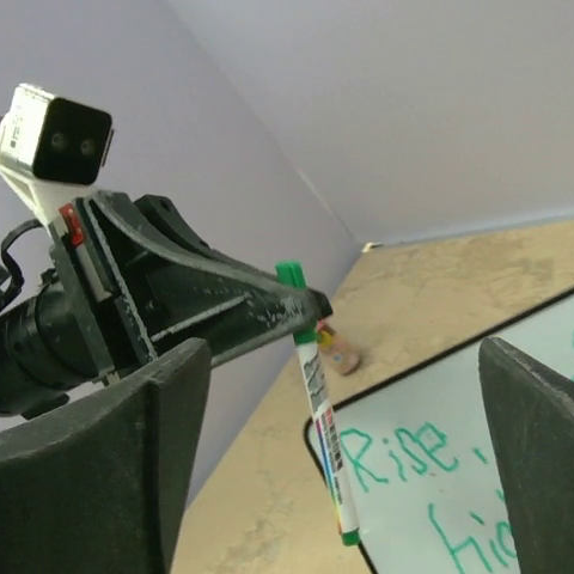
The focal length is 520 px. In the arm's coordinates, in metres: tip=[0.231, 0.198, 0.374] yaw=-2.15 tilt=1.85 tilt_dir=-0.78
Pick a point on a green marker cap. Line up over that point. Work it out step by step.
Green marker cap: at (289, 268)
Spot straight below the gripper: below the picture
Error right in the picture: about -0.039 m
Error up in the picture: about 0.098 m
Picture right, in the arm's axes = (cos(yaw), sin(yaw)) = (cos(-2.15), sin(-2.15)) = (-0.547, -0.837)
Picture up, in the arm's axes = (-sin(yaw), cos(yaw)) = (0.837, -0.547)
Move = error right * picture right + error up * picture up = -0.039 * (-0.547, -0.837) + 0.098 * (0.837, -0.547) = (0.103, -0.021) m
Goal = tip + move = (0.231, 0.198) + (0.103, -0.021) = (0.334, 0.177) m
Distance to move = sqrt(0.103^2 + (-0.021)^2) = 0.105 m
Lined up to begin with (within 0.02 m)? 0.105 >= 0.02, so no
